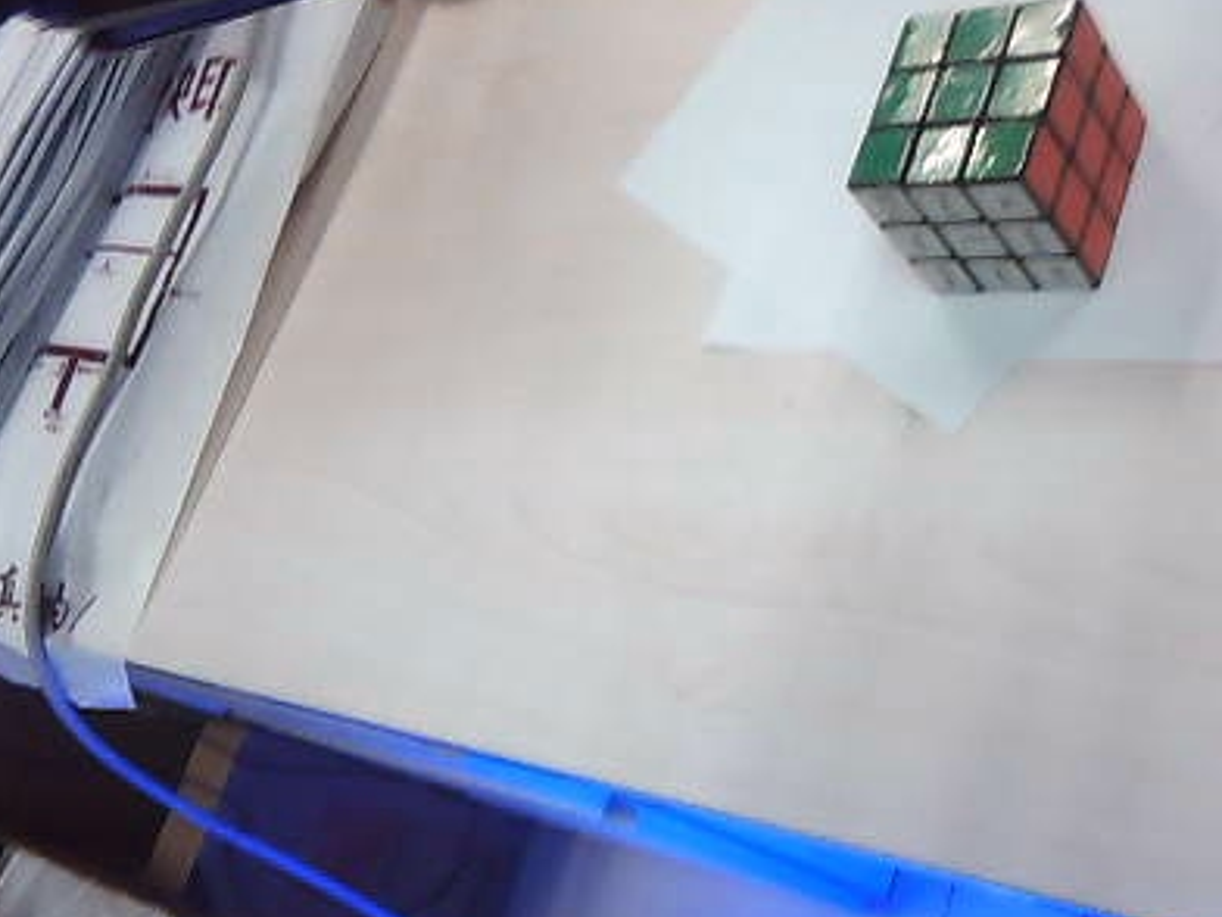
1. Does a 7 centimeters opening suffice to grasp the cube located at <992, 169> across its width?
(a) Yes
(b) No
b
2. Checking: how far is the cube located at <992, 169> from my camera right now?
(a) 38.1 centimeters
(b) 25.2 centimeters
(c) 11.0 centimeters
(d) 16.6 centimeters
a
